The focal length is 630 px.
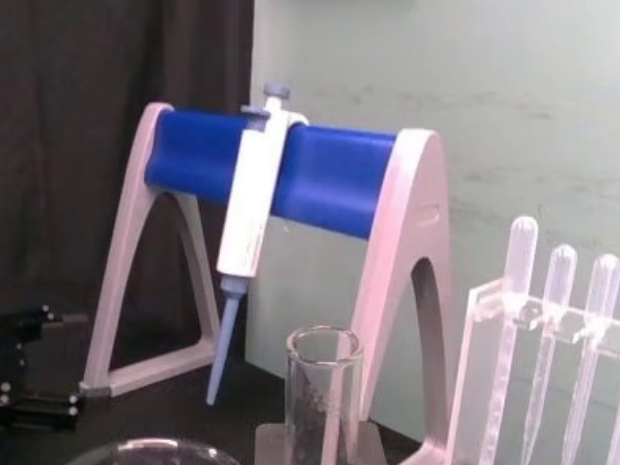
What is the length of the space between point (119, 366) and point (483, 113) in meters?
0.524

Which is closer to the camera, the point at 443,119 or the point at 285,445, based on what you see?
the point at 285,445

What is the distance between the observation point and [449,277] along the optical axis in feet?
1.448

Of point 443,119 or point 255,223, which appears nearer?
point 255,223

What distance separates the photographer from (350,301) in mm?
960

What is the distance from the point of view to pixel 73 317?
0.466 metres

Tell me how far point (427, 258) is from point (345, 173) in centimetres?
7.8

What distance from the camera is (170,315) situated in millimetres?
1020

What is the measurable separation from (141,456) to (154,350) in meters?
0.400

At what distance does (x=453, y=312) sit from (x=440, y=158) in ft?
0.397

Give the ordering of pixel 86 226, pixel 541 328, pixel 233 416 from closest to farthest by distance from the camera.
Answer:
pixel 541 328
pixel 233 416
pixel 86 226

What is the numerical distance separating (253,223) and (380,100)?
483mm

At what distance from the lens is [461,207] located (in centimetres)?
82.3

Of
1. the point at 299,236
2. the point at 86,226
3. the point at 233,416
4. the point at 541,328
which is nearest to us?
the point at 541,328

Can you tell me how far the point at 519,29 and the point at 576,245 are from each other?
0.259 meters

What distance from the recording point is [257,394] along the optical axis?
2.044 ft

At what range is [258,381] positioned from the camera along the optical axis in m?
0.649

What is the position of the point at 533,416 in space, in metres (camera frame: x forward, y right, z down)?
(0.374, 0.132, 0.109)

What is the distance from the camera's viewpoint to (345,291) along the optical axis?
3.165ft

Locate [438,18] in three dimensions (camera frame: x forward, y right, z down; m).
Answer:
(0.795, 0.160, -0.268)

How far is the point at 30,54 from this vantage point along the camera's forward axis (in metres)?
0.786

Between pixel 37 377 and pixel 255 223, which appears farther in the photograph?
pixel 37 377

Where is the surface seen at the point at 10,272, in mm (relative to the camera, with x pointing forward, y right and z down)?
(854, -425, 57)
